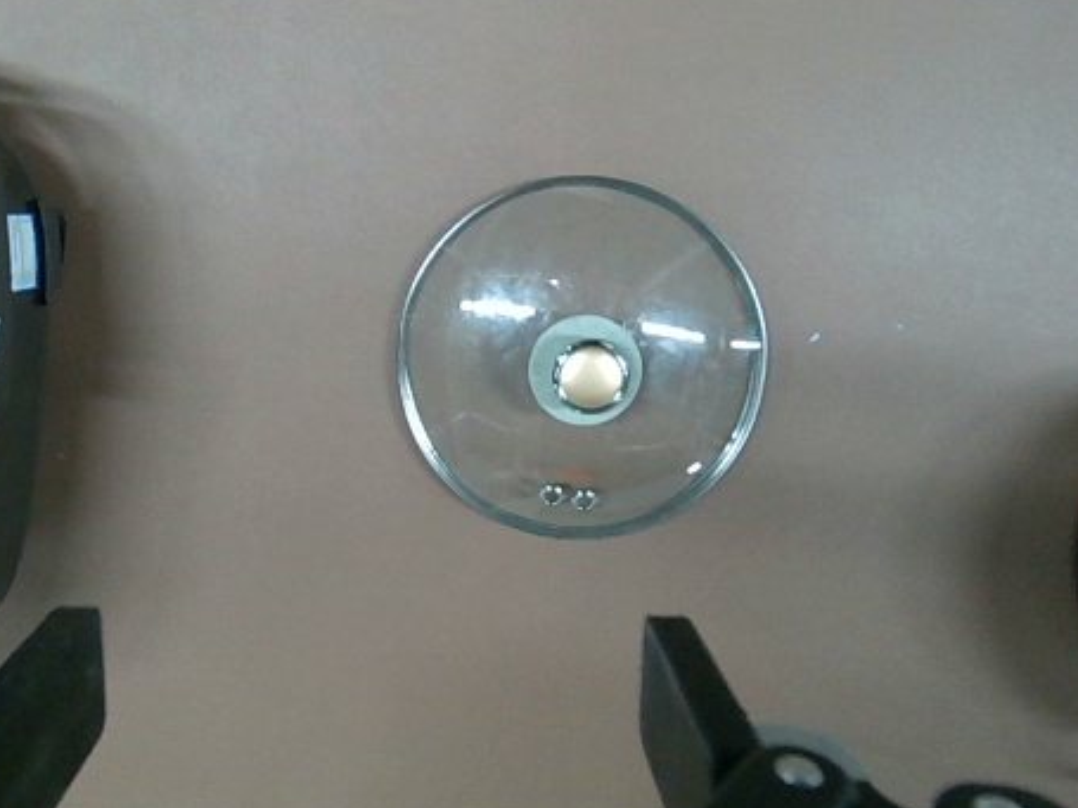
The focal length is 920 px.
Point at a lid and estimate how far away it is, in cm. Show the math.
Pixel: (584, 332)
Endpoints: (399, 357), (766, 357)
Span in the image = 766 - 399 = 367 px
Real span ≈ 24.2 cm
Depth = focal length · real span / span in the image = 920 · 24.2 / 367 = 60.7 cm
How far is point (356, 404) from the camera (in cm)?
61.9
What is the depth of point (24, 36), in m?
0.603
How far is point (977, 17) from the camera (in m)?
0.579
